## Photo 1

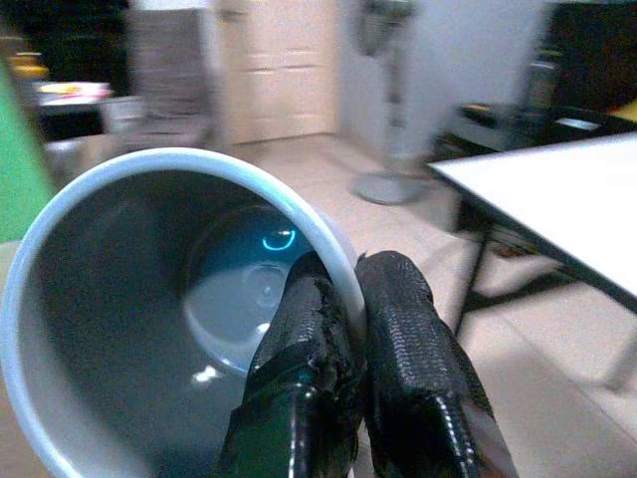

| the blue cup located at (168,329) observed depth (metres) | 0.124 |
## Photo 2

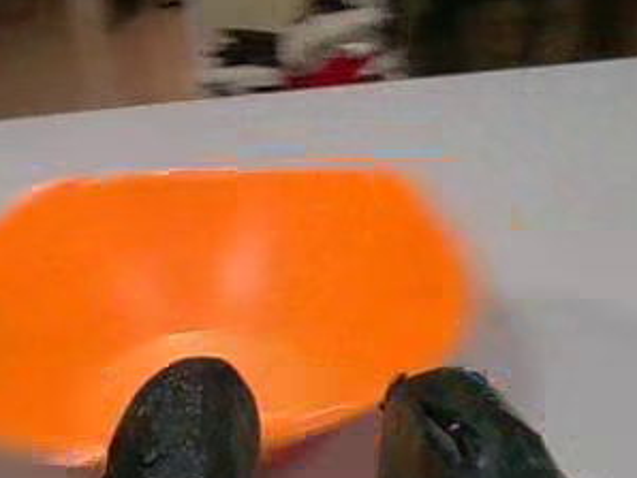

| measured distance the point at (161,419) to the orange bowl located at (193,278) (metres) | 0.272 |
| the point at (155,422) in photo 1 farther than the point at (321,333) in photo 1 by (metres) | 0.040 |
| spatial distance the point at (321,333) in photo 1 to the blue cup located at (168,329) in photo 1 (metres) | 0.079 |
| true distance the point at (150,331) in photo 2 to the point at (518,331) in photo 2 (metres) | 0.144 |
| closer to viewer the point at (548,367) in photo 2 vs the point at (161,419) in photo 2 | point at (161,419) in photo 2 |
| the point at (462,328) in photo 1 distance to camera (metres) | 0.645 |
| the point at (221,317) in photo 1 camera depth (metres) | 0.134 |
